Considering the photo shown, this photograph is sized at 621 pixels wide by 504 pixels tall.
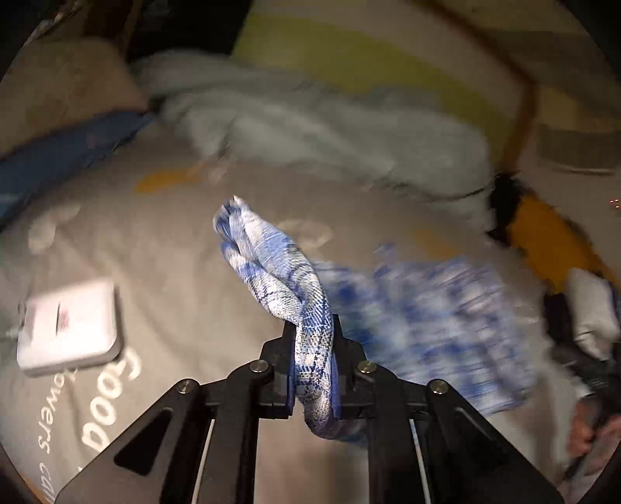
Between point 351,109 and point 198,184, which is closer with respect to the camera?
point 198,184

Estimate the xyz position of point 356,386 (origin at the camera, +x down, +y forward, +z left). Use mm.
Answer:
(42, 70, -16)

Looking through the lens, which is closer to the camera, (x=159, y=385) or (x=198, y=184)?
(x=159, y=385)

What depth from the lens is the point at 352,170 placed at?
1.944ft

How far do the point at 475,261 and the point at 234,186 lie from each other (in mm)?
561

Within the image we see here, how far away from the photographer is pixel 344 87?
76.8 centimetres

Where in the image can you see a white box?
[70,330]

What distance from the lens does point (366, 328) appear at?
20.2 centimetres

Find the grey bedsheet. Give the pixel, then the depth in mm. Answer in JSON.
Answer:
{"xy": [186, 240], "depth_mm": 276}

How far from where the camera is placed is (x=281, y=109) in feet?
1.639

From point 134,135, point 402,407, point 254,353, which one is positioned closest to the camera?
point 402,407

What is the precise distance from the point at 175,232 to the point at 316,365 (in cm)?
28.0

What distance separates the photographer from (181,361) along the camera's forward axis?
0.160 m

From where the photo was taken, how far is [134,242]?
24.2 centimetres

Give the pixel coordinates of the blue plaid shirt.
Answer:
[280, 279]

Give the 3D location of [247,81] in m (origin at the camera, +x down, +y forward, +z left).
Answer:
(-0.493, 0.516, 0.170)

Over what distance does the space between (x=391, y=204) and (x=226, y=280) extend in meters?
0.462

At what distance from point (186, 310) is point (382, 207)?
47.5 cm

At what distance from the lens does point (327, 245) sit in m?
0.370

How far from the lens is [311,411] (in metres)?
0.083
